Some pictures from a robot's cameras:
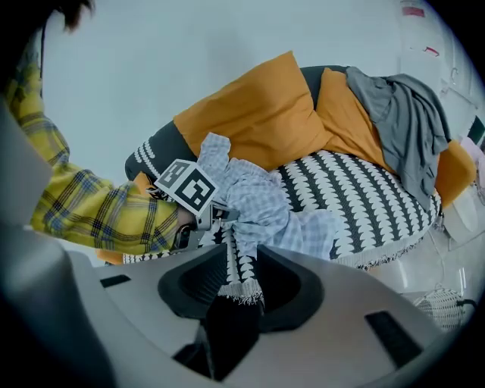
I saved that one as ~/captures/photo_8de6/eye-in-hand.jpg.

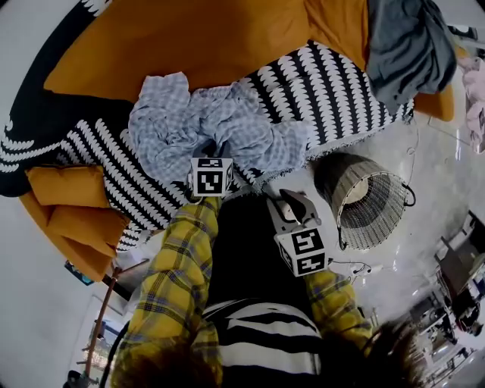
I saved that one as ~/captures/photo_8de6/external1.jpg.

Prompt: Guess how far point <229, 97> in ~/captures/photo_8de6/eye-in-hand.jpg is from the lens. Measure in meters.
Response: 0.296 m

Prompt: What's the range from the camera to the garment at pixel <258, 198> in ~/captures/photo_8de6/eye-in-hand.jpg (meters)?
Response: 0.265 m

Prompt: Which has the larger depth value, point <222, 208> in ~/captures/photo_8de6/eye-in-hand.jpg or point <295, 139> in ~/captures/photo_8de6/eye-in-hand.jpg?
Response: point <295, 139> in ~/captures/photo_8de6/eye-in-hand.jpg

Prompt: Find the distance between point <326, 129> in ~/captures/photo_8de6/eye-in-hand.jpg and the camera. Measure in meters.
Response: 0.318 m

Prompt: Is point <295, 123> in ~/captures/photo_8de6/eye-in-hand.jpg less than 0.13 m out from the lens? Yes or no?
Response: no

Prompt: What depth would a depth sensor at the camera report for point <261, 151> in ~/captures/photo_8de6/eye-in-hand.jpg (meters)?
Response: 0.336 m

